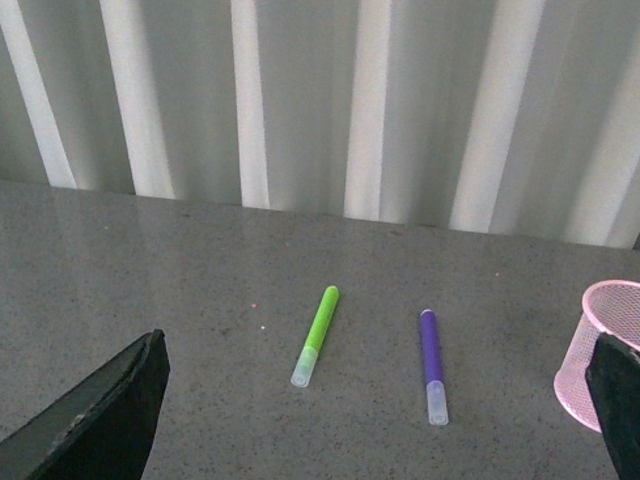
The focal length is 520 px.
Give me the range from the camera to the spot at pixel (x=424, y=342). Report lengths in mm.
roughly 497 millimetres
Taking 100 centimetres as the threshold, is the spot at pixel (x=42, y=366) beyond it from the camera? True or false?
false
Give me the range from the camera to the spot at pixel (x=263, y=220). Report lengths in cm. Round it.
roughly 70 centimetres
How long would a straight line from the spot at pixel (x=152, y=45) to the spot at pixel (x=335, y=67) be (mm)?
roughly 220 millimetres
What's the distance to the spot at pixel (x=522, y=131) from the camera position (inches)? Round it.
roughly 24 inches
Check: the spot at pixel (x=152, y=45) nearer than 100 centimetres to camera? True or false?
true
